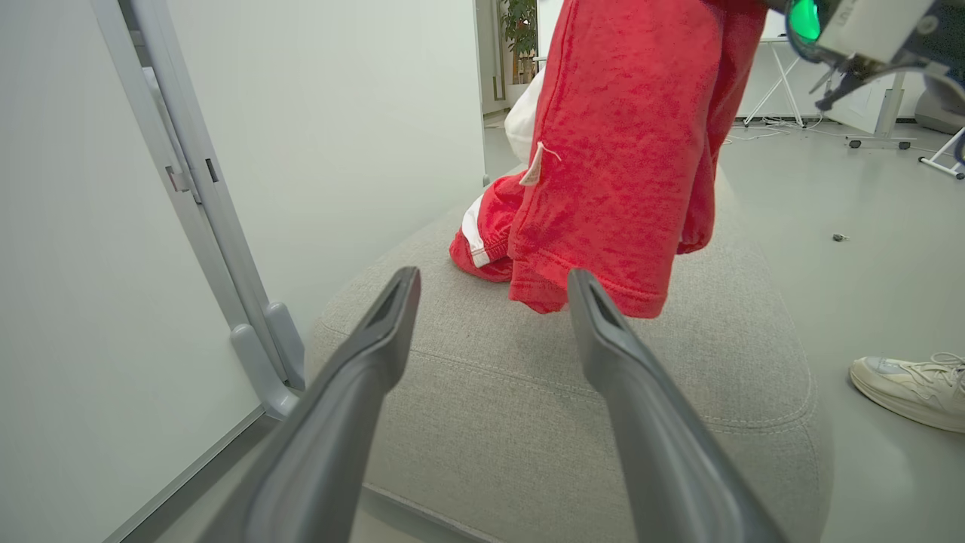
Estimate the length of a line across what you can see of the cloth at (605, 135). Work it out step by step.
True size ~ 11.3 cm
Edges: (538, 104), (712, 186)
Size in the image = sqrt((712 - 538)**2 + (186 - 104)**2) = 192 px
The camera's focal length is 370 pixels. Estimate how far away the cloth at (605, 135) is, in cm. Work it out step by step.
Distance = focal length * true size / size in the image = 370 * 11.3 / 192 = 21.8 cm
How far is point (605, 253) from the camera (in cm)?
21.0
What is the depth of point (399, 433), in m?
0.38
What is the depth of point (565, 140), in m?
0.21
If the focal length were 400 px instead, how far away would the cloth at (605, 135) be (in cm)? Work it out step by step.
Distance = focal length * true size / size in the image = 400 * 11.3 / 192 = 23.5 cm
